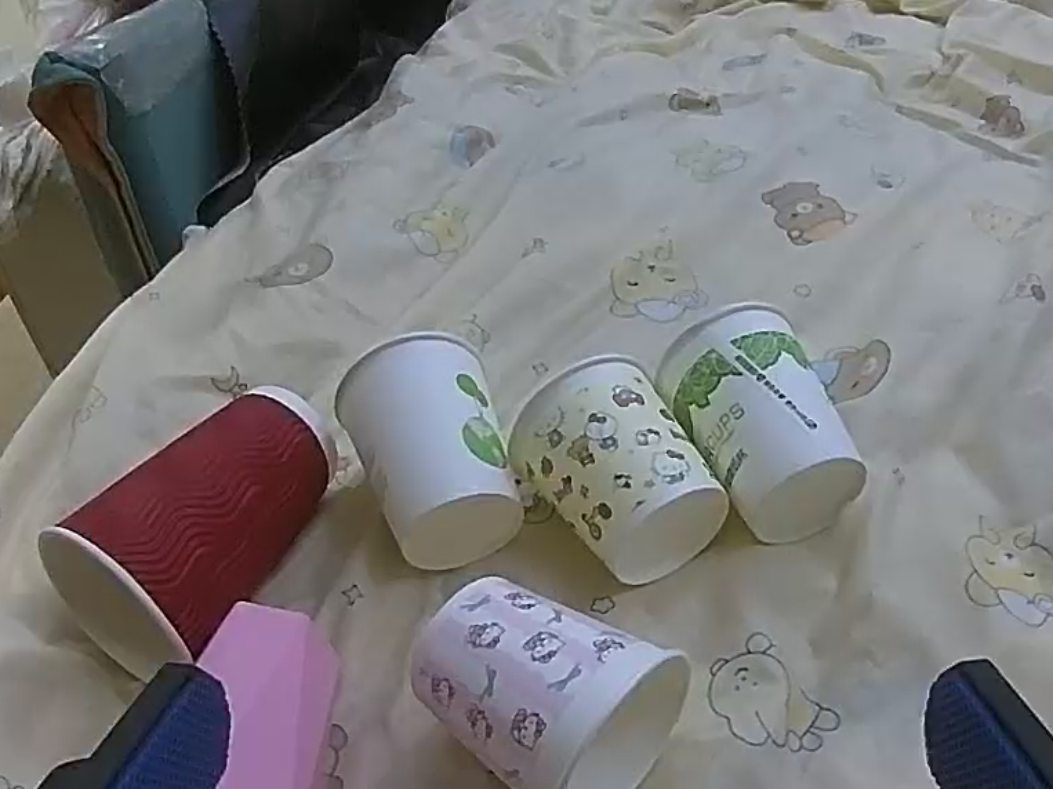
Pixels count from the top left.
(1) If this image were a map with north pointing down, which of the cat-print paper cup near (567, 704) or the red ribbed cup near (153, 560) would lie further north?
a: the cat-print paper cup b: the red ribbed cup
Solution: a
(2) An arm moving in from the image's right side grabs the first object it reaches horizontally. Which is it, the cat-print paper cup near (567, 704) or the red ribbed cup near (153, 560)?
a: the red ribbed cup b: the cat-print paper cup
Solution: b
